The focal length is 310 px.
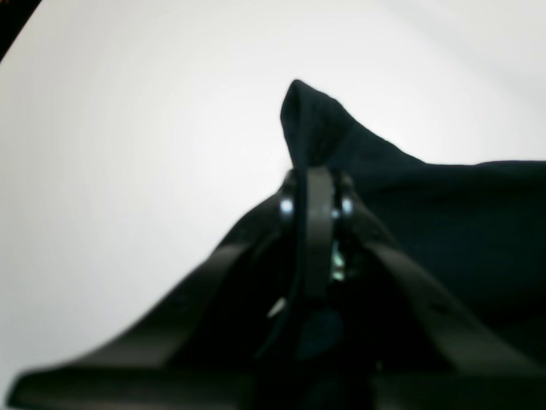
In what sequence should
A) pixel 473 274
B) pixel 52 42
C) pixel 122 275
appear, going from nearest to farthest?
1. pixel 473 274
2. pixel 122 275
3. pixel 52 42

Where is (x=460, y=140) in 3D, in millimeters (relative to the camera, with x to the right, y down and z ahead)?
(100, -34, 155)

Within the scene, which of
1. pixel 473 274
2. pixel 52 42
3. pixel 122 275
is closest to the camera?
pixel 473 274

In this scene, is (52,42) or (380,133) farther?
(52,42)

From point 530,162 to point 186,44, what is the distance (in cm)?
22.6

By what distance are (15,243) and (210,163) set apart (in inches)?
5.03

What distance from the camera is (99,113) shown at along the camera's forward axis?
223 millimetres

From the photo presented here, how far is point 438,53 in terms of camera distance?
0.576 feet

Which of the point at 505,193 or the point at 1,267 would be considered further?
the point at 1,267

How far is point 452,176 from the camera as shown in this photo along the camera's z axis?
140 millimetres

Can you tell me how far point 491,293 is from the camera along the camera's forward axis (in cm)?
12.5

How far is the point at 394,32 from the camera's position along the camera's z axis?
7.38 inches

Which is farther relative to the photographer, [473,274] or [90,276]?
[90,276]

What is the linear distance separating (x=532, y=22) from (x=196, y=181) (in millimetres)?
222

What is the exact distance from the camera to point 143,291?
17.0 cm

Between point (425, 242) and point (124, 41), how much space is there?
248mm

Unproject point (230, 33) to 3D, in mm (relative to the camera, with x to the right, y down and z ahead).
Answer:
(-29, -119, 220)

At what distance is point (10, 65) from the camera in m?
0.261

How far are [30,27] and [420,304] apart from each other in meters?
0.347

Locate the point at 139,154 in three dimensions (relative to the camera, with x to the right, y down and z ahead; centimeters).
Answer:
(-8.2, -3.2, 20.4)

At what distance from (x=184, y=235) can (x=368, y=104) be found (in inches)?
5.06

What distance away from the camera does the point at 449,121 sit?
0.160 meters

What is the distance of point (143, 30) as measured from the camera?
240 millimetres
